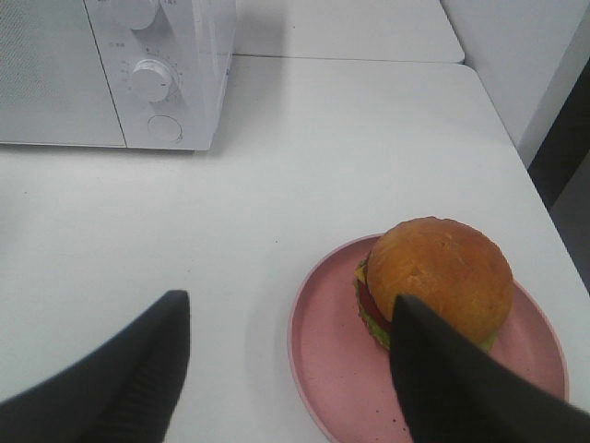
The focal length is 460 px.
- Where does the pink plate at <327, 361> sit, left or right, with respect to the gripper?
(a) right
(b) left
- (a)
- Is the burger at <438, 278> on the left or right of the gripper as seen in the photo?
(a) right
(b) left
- (a)
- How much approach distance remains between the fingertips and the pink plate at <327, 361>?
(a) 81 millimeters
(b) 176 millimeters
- (b)
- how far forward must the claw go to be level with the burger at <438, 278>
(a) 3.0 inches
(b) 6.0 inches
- (b)
